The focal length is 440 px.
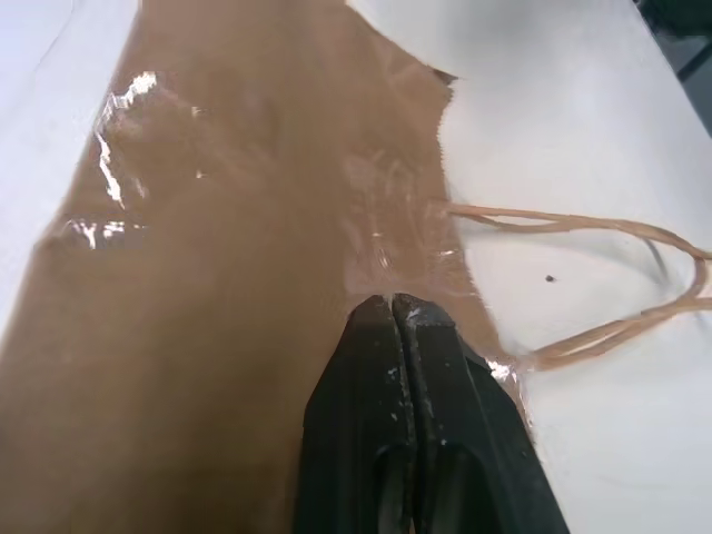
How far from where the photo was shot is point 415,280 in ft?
0.408

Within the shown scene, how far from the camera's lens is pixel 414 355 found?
0.223 ft

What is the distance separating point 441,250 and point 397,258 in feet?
0.069

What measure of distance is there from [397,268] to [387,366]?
0.059 metres

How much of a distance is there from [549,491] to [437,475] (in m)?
0.014

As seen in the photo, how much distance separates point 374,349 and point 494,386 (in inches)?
0.75

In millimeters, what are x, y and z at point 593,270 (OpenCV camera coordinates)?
(91, 0, 169)

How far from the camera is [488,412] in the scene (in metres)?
0.062

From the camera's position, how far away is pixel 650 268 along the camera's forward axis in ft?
0.561

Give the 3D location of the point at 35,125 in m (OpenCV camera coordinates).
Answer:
(-0.120, -0.055, 0.162)

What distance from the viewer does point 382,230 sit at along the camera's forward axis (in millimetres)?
128

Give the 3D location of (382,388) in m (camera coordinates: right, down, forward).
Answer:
(0.004, 0.017, 0.063)

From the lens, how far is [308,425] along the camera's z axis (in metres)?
0.064

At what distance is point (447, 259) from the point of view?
14.0cm

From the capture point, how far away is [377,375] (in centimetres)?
6.5

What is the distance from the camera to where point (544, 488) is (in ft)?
0.181
